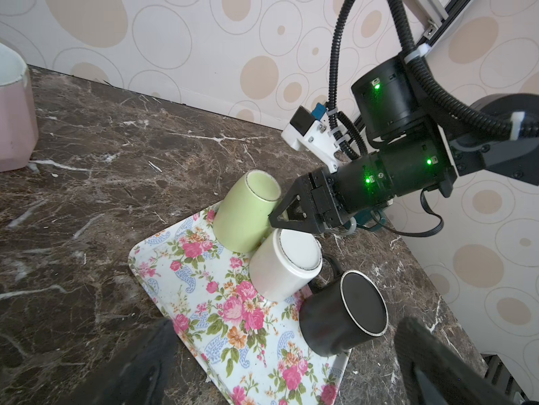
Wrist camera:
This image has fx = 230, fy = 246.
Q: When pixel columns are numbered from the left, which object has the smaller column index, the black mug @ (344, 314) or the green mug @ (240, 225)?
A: The green mug.
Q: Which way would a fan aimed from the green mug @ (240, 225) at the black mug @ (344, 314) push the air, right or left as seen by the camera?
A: Right.
